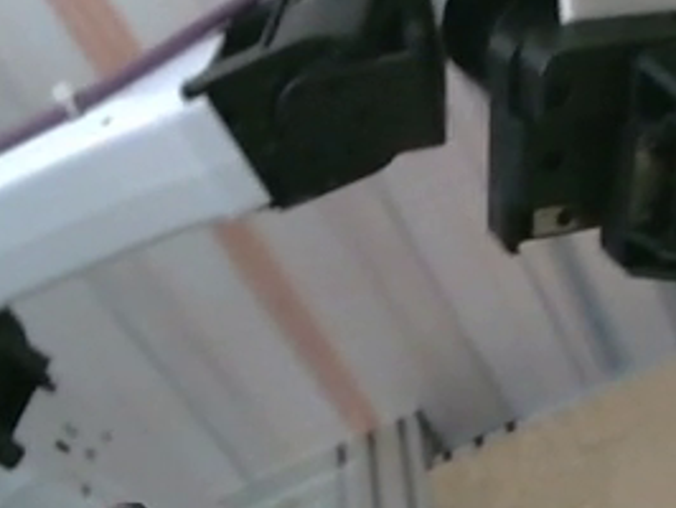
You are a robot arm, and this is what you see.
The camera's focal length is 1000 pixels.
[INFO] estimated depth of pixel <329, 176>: 37 centimetres
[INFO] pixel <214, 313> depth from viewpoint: 84 centimetres
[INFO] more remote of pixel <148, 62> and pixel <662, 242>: pixel <148, 62>
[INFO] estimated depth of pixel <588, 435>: 76 centimetres
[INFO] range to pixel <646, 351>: 87 centimetres
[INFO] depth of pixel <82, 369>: 87 centimetres
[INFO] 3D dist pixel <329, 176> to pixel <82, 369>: 56 centimetres
